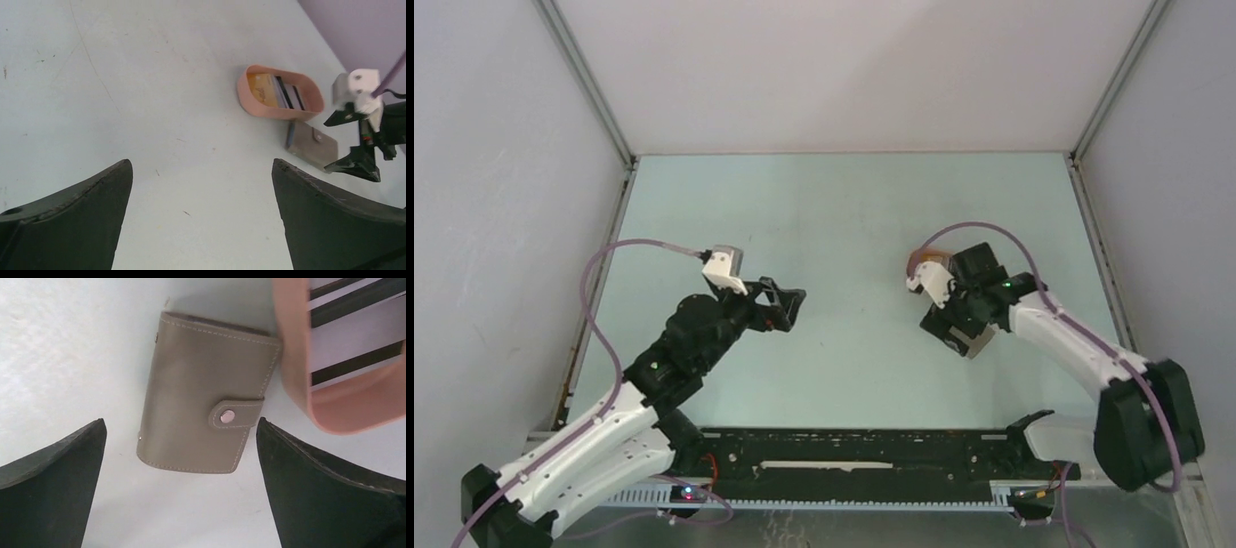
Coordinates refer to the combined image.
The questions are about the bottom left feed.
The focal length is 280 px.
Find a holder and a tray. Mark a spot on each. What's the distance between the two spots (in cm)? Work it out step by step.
Holder: at (208, 410), depth ≈ 17.6 cm
Tray: at (293, 362), depth ≈ 17.0 cm
Difference in the image plane ≈ 6.0 cm
Depth difference = 17.6 - 17.0 = 0.6 cm
Straight-line distance = √(difference in the image plane² + depth difference²) = √(6.0² + 0.6²) = 6.0 cm
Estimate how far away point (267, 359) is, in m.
0.170
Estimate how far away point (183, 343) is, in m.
0.157
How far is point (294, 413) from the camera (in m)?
0.225
